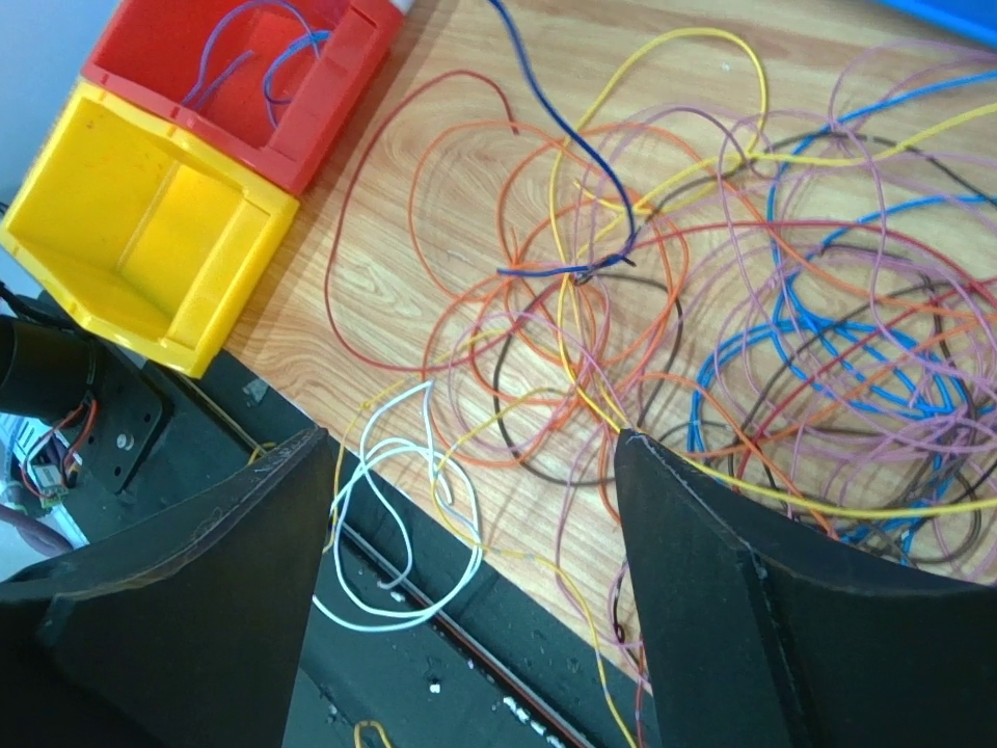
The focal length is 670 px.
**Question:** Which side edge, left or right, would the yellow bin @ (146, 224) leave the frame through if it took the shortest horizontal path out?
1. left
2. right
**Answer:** 1

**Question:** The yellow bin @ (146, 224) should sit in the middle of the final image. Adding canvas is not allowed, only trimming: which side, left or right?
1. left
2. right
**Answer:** 2

